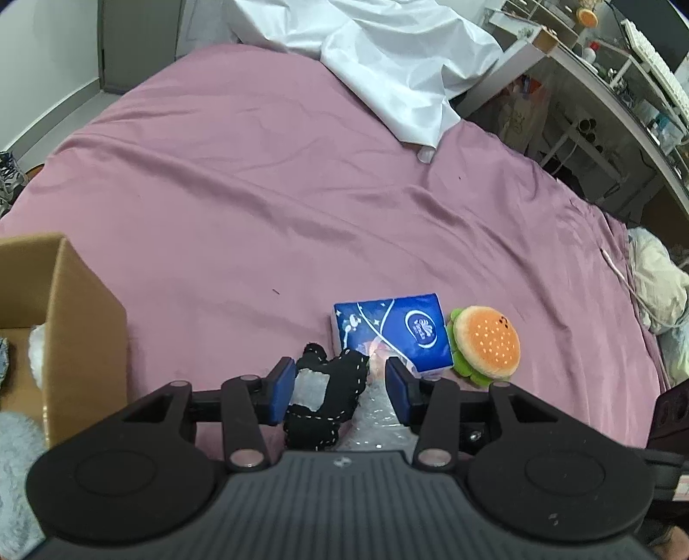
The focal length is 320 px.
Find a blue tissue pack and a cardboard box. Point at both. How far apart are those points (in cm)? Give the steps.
Blue tissue pack: at (405, 327), depth ≈ 20.1 cm
Cardboard box: at (87, 360), depth ≈ 10.3 cm
Difference across the image ≈ 14.9 cm
Depth difference = 20.1 − 10.3 = 9.8 cm
Straight-line distance = √(difference across the image² + depth difference²) = √(14.9² + 9.8²) = 17.8 cm
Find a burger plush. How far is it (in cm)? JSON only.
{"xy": [484, 341], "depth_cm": 20.6}
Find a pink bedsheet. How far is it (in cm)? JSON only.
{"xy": [237, 197], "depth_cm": 24.2}
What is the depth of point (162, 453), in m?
0.06
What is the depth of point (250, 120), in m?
0.30
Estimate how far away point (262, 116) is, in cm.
31.3
